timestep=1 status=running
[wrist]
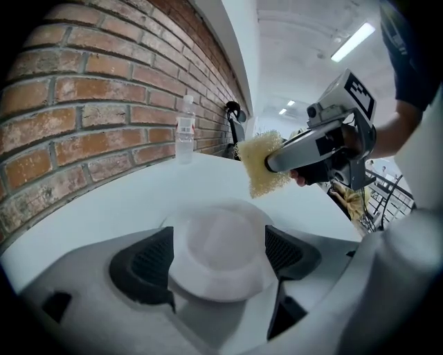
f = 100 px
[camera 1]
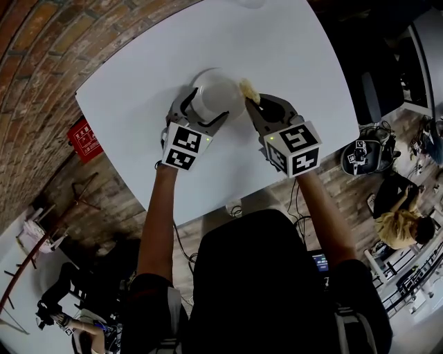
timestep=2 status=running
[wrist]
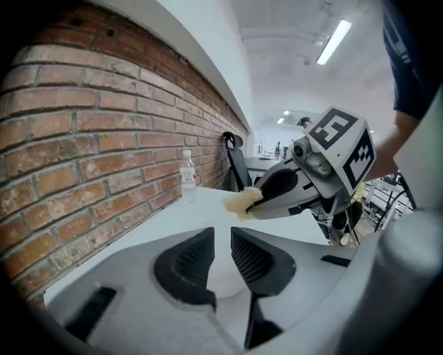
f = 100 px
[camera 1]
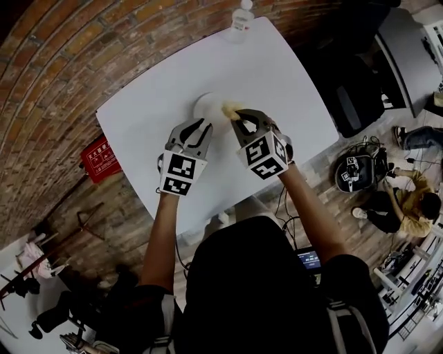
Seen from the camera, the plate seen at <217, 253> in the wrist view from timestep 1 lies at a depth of 10.3 cm.
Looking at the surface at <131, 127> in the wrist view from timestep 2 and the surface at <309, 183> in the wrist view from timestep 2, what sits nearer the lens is the surface at <309, 183> in the wrist view from timestep 2.
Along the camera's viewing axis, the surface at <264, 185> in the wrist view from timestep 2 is 16.7 cm out.
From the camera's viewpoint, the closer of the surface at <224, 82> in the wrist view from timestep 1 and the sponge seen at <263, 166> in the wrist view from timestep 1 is the sponge seen at <263, 166> in the wrist view from timestep 1.
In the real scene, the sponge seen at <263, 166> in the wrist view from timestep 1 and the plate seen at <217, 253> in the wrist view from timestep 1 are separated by 11.8 cm, point to point.
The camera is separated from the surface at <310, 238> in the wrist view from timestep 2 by 23.7 cm.
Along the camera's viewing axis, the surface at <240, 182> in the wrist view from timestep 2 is 85.1 cm out.
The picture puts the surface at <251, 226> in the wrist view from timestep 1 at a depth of 14.2 cm.
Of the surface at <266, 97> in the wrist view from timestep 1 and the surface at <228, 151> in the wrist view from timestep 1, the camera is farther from the surface at <266, 97> in the wrist view from timestep 1.
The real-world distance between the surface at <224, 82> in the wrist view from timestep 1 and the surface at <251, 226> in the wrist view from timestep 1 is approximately 95.2 cm.
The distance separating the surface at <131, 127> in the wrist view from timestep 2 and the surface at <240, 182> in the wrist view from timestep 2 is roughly 76.7 cm.
